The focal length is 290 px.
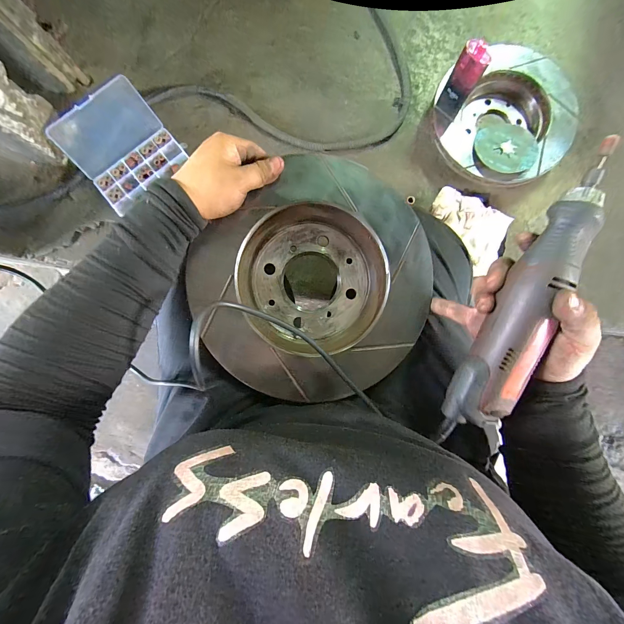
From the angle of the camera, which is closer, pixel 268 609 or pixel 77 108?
pixel 268 609

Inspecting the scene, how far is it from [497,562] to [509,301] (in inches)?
6.82

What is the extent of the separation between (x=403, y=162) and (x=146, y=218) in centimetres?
49.9

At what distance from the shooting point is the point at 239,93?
577 mm

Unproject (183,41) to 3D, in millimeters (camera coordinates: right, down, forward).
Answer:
(-257, -540, 588)

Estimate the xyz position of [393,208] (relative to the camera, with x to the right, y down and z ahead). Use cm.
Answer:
(8.6, -10.9, 31.1)

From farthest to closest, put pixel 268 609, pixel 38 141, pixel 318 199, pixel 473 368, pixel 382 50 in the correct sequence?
pixel 382 50, pixel 38 141, pixel 318 199, pixel 473 368, pixel 268 609

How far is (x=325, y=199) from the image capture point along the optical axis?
0.994 ft

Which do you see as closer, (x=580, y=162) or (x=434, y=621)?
(x=434, y=621)

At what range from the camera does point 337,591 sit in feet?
0.424

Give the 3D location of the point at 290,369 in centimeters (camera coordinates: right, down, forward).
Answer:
(-2.2, 6.1, 31.0)

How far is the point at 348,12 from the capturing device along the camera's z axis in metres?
0.571

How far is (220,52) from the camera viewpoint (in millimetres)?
587

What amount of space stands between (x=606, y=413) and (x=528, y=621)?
3.020 feet

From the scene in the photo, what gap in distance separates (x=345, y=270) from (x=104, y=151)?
54.5 cm

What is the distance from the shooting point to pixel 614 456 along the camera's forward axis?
0.754m

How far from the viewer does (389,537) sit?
14.7cm

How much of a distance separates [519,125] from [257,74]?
1.706ft

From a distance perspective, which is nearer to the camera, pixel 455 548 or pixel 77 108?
pixel 455 548

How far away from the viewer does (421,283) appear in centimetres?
31.7

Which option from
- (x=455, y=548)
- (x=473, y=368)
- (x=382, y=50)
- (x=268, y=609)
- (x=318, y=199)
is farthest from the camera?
(x=382, y=50)

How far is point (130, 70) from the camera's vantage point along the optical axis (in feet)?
1.857

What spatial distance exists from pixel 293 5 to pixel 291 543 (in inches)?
33.17
